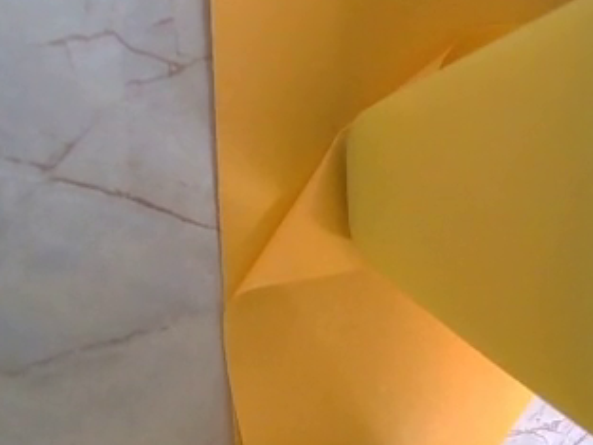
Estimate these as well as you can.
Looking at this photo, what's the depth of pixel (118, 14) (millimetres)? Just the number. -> 65
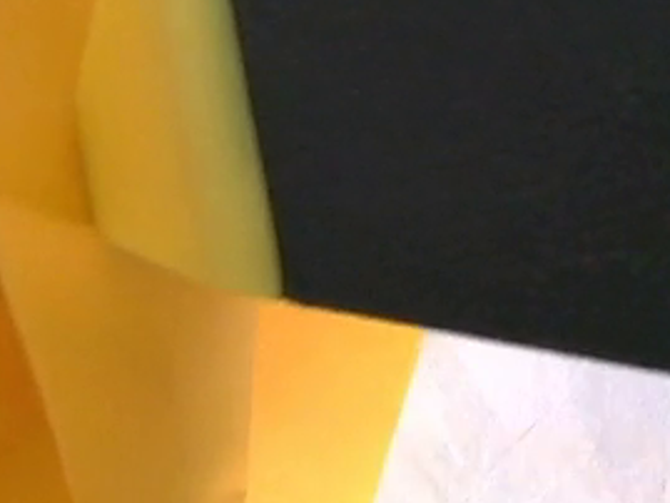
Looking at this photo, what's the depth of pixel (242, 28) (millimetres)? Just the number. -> 64
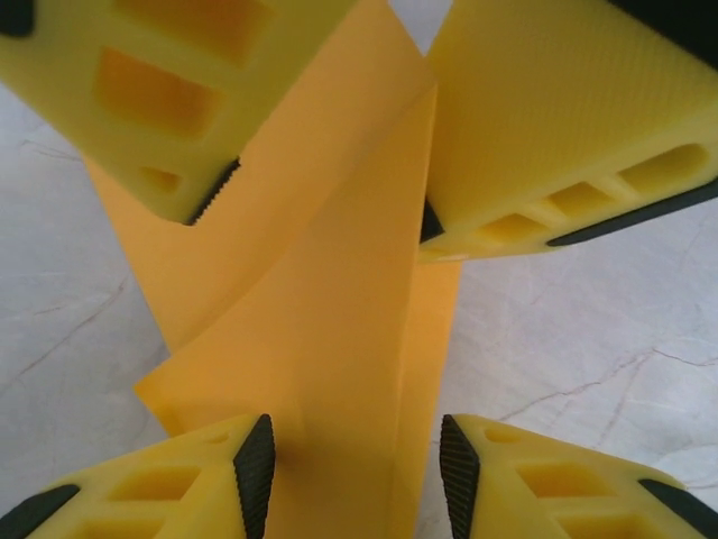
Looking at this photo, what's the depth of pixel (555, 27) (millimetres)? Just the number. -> 60
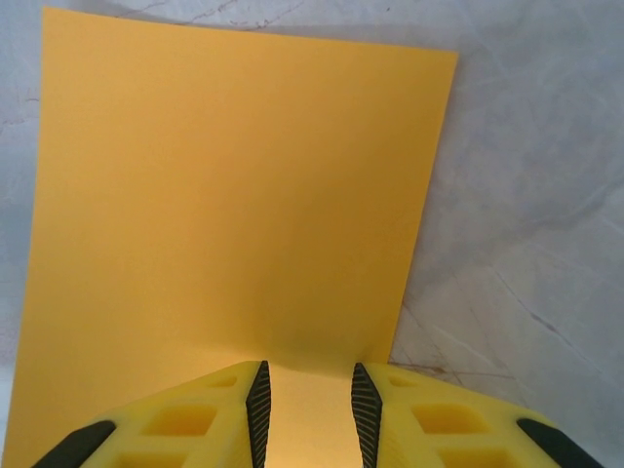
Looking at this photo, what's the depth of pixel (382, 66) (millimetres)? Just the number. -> 69
